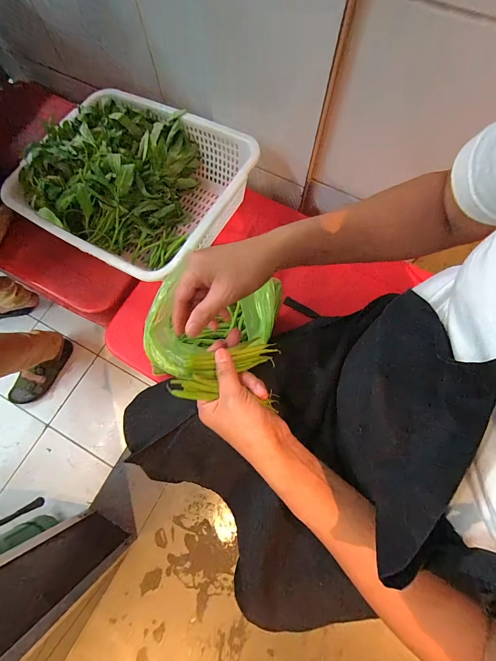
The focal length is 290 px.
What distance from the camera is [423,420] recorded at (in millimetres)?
224

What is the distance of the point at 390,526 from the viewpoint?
0.751ft

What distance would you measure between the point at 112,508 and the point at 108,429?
27.4cm

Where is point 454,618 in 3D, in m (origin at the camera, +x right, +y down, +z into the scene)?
(0.173, 0.242, 0.242)

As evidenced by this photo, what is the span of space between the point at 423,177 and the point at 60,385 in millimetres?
1293

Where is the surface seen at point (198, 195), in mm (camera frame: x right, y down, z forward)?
(-116, -317, 678)

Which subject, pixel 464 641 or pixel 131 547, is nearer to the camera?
pixel 464 641

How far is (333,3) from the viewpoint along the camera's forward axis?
0.375 meters

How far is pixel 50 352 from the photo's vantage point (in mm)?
1008

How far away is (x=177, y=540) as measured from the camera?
0.965 meters

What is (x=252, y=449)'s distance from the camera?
11.70 inches

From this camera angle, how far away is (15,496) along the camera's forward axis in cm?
101.4

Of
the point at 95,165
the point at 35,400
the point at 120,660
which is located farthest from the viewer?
the point at 35,400

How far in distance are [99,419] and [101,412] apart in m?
0.028

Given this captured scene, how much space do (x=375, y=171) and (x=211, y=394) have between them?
0.571m

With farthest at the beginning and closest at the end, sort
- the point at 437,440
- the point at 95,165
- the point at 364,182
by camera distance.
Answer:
1. the point at 364,182
2. the point at 95,165
3. the point at 437,440

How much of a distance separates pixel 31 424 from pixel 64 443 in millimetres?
161

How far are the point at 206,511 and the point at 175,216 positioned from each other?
960mm

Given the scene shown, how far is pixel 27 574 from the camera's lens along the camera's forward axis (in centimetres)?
66.7

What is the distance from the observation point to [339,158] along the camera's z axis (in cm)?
58.2

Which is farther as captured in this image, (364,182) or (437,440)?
(364,182)

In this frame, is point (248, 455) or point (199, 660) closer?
point (248, 455)

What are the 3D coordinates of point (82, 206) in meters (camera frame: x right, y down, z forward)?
(-0.321, -0.242, 0.563)
